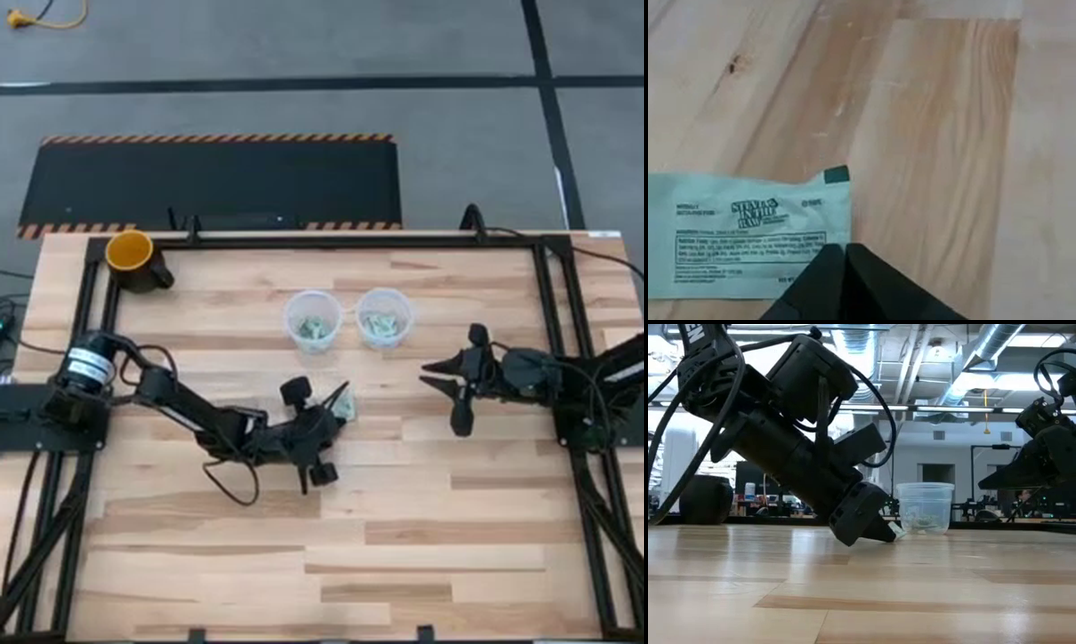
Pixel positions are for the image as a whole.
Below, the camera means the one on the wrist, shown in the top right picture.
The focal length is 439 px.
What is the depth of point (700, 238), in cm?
12.2
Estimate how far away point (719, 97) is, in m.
0.161
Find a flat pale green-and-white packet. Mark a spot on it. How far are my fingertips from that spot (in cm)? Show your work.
Where the fingertips would meet: pixel (849, 265), depth ~ 11.0 cm
Flat pale green-and-white packet: pixel (734, 234), depth ~ 12.0 cm
Forward = object depth - fingertip depth = 12.0 - 11.0 = 1.0 cm
Right of the fingertips ~ -3.1 cm
Down from the fingertips ~ -0.7 cm
Distance = sqrt(forward**2 + right**2 + down**2) = sqrt(1.0**2 + (-3.1)**2 + (-0.7)**2) = 3.3 cm
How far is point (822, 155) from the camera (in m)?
0.135
